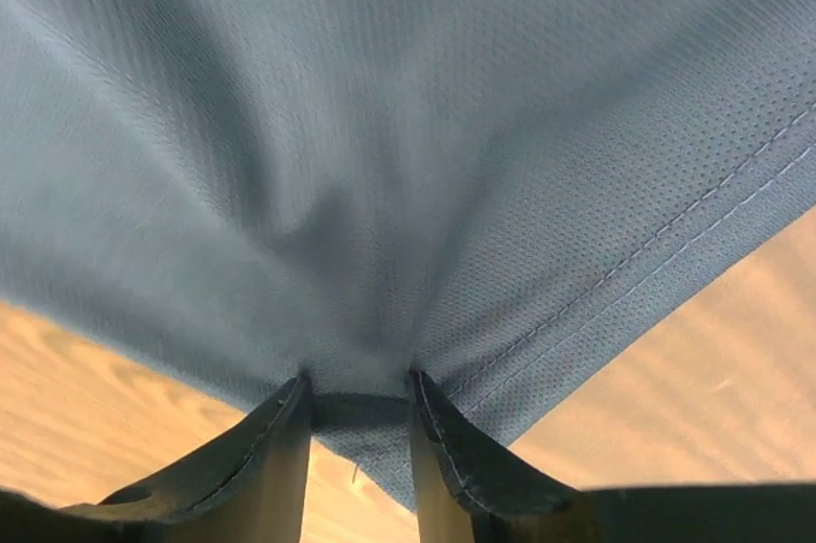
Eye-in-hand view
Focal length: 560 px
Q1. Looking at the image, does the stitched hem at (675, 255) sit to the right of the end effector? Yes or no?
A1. Yes

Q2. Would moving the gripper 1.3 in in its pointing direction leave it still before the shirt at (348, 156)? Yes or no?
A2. No

